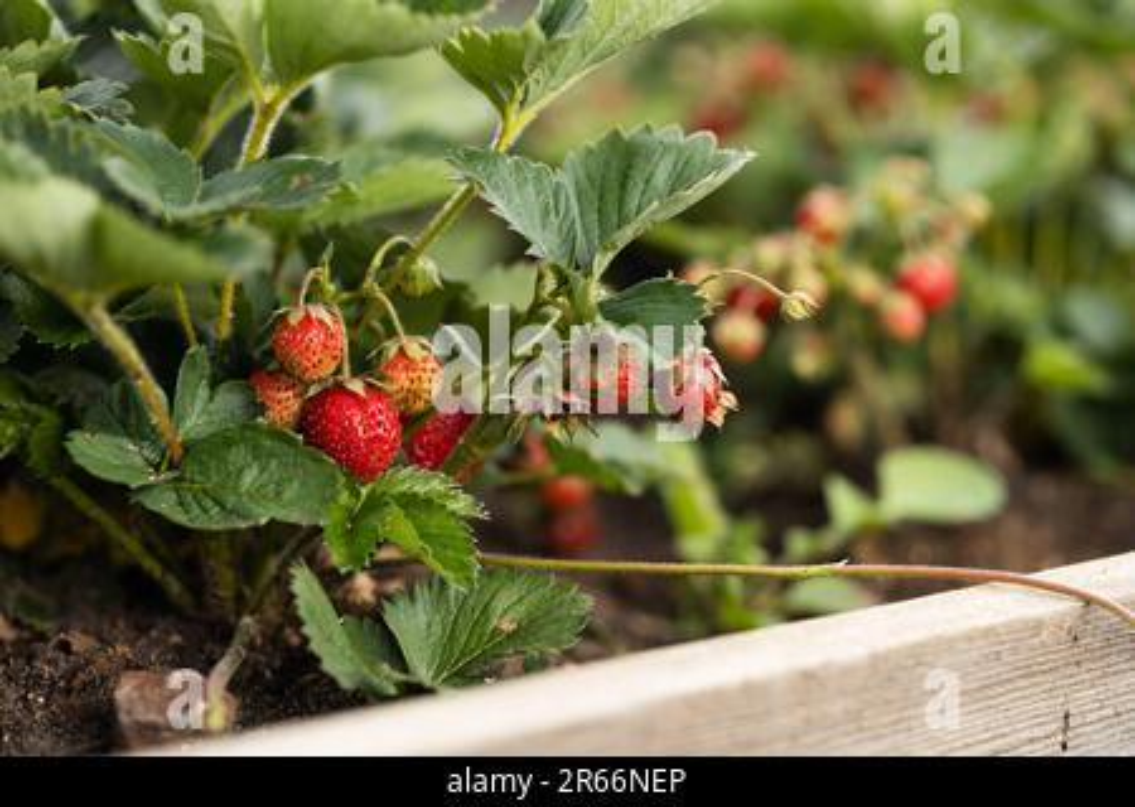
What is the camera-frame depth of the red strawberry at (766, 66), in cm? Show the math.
Edge pixels: (766, 42), (766, 91)
Real size across the line of sight ~ 2.0 cm
Size in pixels = 91 - 42 = 49 px
Focal length ~ 3140 px
Depth = focal length * real size / size in pixels = 3140 * 2.0 / 49 = 128.2 cm
